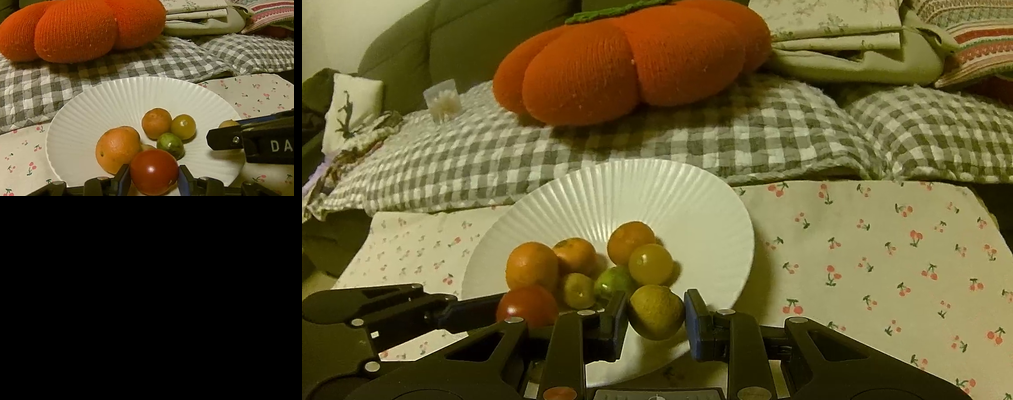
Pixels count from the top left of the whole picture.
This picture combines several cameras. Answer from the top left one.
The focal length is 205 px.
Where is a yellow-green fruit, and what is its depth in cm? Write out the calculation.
Pixel: (183, 127)
Endpoints: (173, 119), (195, 135)
Size in pixels = sqrt((195 - 173)^2 + (135 - 119)^2) = 27 px
Real size ≈ 3.0 cm
Distance = focal length * real size / size in pixels = 205 * 3.0 / 27 = 22.8 cm
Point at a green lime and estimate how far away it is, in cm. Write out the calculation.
Pixel: (171, 146)
Endpoints: (159, 137), (185, 153)
Size in pixels = sqrt((185 - 159)^2 + (153 - 137)^2) = 31 px
Real size ≈ 3.1 cm
Distance = focal length * real size / size in pixels = 205 * 3.1 / 31 = 20.5 cm
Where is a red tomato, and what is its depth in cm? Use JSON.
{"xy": [154, 173], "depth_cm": 13.5}
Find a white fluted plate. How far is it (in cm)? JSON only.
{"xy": [108, 102], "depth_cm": 26.7}
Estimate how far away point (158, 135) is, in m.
0.231
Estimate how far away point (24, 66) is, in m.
0.287
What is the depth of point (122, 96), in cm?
27.7
